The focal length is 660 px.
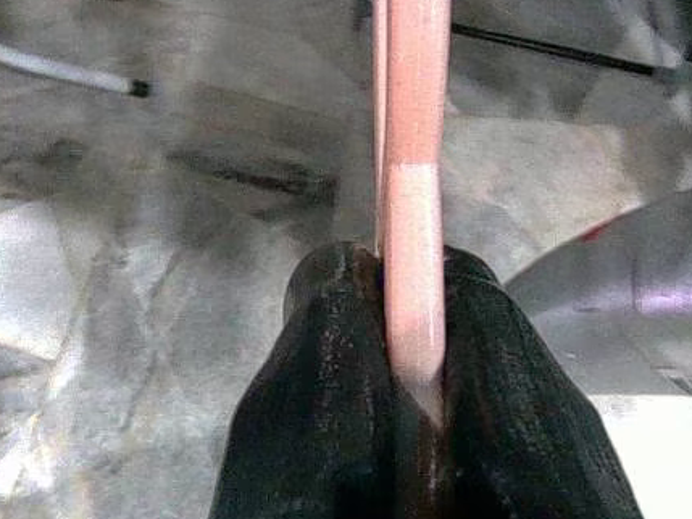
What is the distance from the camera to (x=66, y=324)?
0.80 meters

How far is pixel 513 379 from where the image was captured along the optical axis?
64 mm

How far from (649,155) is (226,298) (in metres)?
0.70

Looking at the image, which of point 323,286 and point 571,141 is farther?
point 571,141

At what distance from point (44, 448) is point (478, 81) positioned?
31.84 inches

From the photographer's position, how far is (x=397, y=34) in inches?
2.78

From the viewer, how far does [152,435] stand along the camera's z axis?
757mm

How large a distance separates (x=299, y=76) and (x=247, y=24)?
0.432 ft

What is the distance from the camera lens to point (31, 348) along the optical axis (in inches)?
30.77

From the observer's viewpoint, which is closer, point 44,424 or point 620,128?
point 44,424

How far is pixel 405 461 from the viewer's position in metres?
0.07

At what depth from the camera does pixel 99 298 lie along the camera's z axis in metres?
0.82

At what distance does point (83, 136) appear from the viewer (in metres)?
0.90

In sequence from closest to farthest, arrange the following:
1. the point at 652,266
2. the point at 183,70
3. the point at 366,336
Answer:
the point at 366,336 → the point at 652,266 → the point at 183,70

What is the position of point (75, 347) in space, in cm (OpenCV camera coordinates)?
(-32.8, 10.6, 78.7)

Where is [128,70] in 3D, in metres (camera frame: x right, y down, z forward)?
(-0.328, -0.284, 0.961)

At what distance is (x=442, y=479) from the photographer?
66 mm

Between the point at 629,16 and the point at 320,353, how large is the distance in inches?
50.56

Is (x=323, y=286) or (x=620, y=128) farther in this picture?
(x=620, y=128)

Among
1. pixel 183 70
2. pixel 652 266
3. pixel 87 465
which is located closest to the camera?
pixel 652 266

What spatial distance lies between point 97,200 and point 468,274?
86.7 centimetres

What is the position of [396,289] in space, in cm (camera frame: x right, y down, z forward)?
(0.5, 0.3, 7.2)

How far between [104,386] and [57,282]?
15.0 cm
